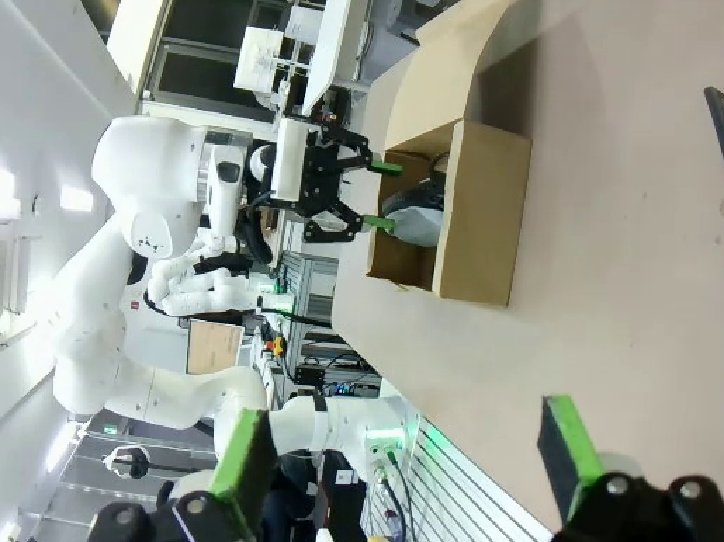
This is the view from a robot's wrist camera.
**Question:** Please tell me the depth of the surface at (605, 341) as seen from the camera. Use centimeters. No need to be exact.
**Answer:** 37 centimeters.

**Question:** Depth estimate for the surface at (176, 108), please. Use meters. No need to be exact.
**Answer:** 5.66 meters.

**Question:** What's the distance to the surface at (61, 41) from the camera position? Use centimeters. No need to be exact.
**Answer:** 289 centimeters.

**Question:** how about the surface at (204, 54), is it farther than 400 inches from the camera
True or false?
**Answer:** False.

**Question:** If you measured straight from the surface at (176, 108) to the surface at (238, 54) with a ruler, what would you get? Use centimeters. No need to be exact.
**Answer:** 100 centimeters.

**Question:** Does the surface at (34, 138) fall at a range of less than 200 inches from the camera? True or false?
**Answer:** True.

